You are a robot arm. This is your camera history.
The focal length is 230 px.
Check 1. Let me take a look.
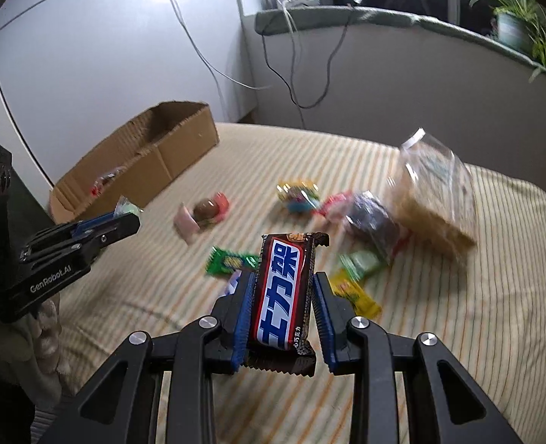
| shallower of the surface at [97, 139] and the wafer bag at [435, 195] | The wafer bag at [435, 195]. |
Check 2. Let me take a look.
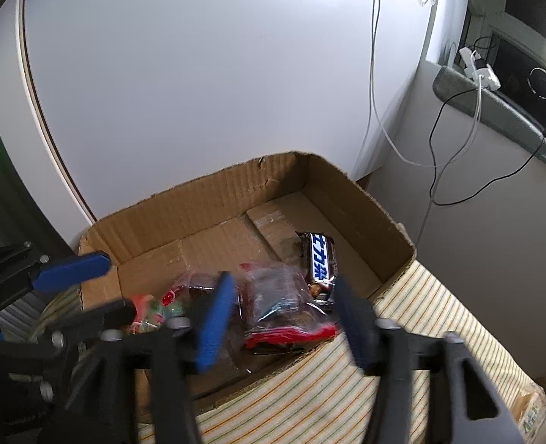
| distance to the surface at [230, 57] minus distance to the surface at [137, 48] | 2.2 inches. |
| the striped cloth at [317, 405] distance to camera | 5.7 inches. |
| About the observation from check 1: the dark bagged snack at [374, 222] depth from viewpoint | 6.8 inches. |
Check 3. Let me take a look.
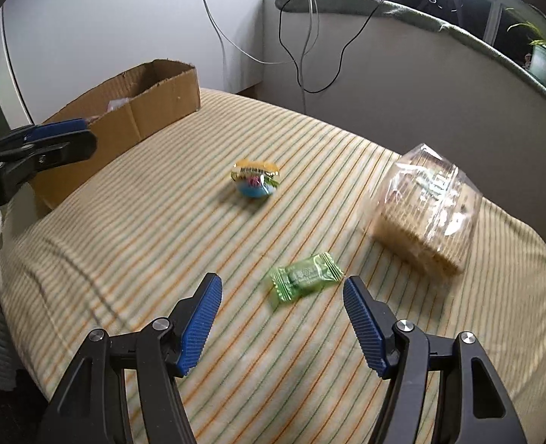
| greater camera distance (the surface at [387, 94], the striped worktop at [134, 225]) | The surface at [387, 94]. |
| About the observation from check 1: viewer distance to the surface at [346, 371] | 2.6 inches. |
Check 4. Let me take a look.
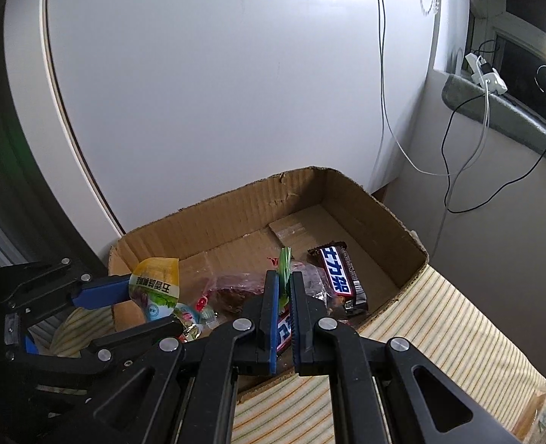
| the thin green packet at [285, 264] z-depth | 4.8 inches. |
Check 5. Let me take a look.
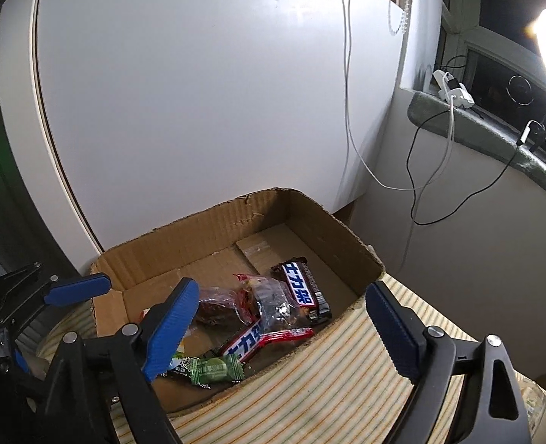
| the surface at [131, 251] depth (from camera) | 8.6 inches. |
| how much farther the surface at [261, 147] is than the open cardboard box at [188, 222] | 2.2 inches. |
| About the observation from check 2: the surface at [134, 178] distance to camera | 7.8 inches. |
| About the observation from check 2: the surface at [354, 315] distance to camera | 3.2 inches. |
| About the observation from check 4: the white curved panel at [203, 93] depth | 7.3 inches. |
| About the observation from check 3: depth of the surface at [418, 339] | 2.3 inches. |
